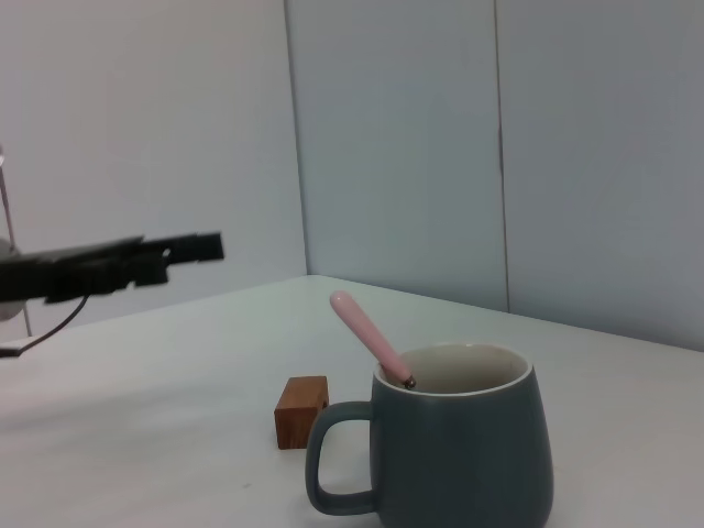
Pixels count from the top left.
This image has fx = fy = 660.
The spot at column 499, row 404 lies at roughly 30.5 cm from the camera.
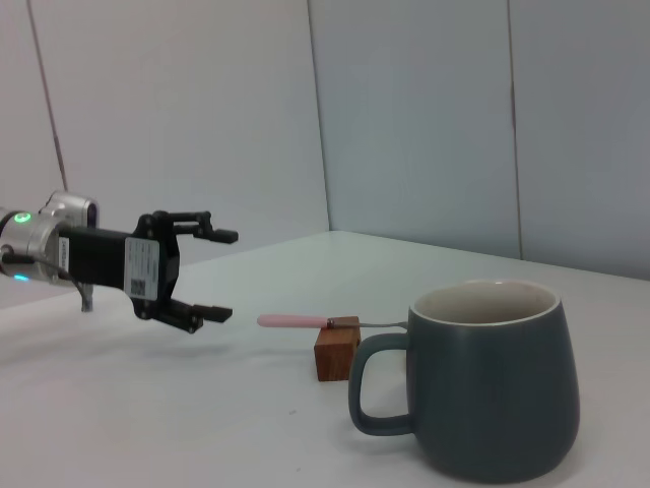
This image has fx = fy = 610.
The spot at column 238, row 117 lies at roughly 93.0 cm from the camera.
